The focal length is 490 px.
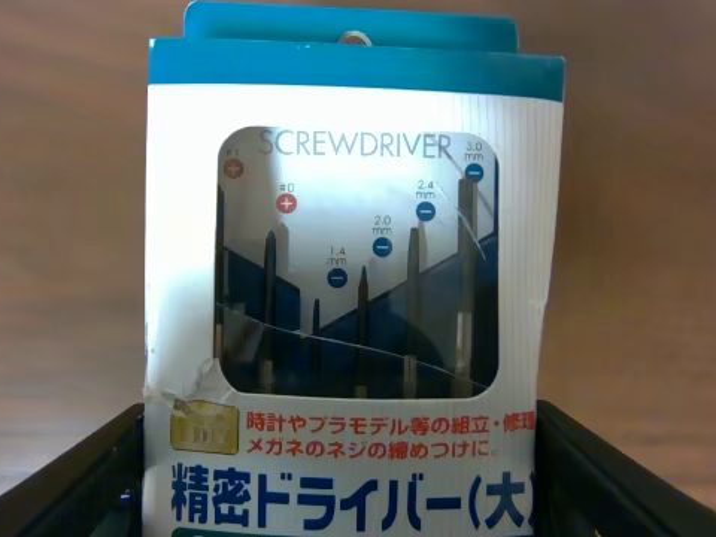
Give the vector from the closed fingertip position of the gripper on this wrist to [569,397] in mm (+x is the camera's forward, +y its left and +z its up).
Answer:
(76, -78, -10)

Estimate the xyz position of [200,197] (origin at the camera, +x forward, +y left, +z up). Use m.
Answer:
(0.082, 0.027, 0.012)

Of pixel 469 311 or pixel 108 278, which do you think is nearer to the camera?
pixel 469 311

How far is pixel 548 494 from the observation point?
8.4 centimetres

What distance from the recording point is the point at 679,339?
177mm

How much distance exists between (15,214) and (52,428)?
2.85 inches

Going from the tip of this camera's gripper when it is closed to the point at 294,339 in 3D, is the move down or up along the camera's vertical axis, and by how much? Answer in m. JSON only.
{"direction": "up", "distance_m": 0.022}

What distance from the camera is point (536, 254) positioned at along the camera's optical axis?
3.45 inches

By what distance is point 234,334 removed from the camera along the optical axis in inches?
3.25

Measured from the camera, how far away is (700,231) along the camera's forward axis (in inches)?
7.16

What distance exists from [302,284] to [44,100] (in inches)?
5.41

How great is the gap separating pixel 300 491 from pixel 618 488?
4.8 cm

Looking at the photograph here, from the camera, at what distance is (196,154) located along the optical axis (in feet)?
0.268

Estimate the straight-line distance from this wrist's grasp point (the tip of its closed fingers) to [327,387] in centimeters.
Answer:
1.8

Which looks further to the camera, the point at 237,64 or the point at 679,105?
the point at 679,105

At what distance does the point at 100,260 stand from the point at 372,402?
118mm

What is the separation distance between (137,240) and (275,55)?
102mm

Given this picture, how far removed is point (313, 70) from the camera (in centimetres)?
8.3

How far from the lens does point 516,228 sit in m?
0.087

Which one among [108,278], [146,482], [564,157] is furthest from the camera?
[564,157]

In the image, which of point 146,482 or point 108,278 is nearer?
point 146,482

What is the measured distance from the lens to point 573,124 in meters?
0.179

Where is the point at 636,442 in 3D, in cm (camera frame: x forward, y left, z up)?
(17.2, -9.6, -6.0)

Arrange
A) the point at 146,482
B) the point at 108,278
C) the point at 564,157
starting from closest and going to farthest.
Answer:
the point at 146,482
the point at 108,278
the point at 564,157

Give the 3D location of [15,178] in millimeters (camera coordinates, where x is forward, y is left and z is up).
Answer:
(156, 116, 31)

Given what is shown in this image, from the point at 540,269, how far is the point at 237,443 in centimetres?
6.1

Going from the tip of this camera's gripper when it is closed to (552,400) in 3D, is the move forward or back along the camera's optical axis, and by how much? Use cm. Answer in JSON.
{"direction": "forward", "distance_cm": 7.5}
